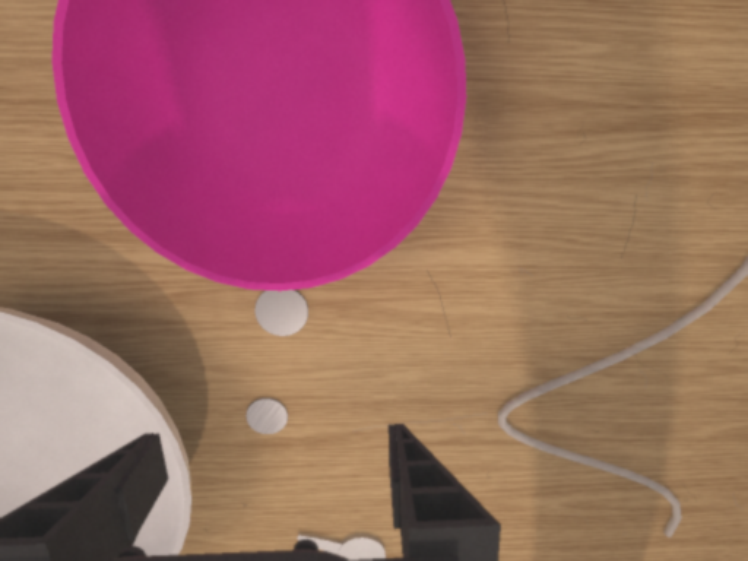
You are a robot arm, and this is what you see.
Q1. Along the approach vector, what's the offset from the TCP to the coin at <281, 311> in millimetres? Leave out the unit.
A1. 77

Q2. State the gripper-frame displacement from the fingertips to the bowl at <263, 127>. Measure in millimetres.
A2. left by 13, then up by 100, then forward by 75

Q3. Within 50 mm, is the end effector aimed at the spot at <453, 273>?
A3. No.

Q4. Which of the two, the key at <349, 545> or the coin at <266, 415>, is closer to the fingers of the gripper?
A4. coin

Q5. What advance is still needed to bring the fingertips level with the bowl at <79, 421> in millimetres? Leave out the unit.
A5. 73

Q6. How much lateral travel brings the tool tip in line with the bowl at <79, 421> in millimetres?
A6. left by 113

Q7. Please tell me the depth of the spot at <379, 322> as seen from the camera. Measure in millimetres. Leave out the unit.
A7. 218

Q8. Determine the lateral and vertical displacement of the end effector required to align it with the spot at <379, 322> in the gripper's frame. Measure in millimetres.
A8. right by 35, then up by 11

